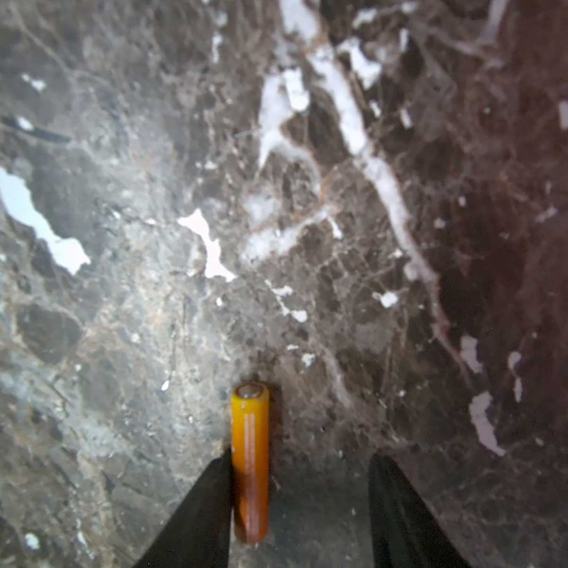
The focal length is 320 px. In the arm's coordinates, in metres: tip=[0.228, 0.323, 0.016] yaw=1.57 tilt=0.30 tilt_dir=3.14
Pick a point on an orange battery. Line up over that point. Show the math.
Orange battery: at (250, 397)
Where the gripper would land: (295, 467)
Gap right in the image ≈ -0.012 m
Gap up in the image ≈ 0.026 m
Image right, in the arm's axes = (cos(yaw), sin(yaw)) = (cos(1.57), sin(1.57)) = (0.001, 1.000)
Image up, in the arm's axes = (-sin(yaw), cos(yaw)) = (-1.000, 0.001)
Move = gap right * image right + gap up * image up = -0.012 * (0.001, 1.000) + 0.026 * (-1.000, 0.001) = (-0.026, -0.012) m
New position = tip + move = (0.228, 0.323) + (-0.026, -0.012) = (0.202, 0.311) m
Distance to move = sqrt((-0.026)^2 + (-0.012)^2) = 0.029 m
Already lined up (within 0.02 m)? 0.029 >= 0.02, so no
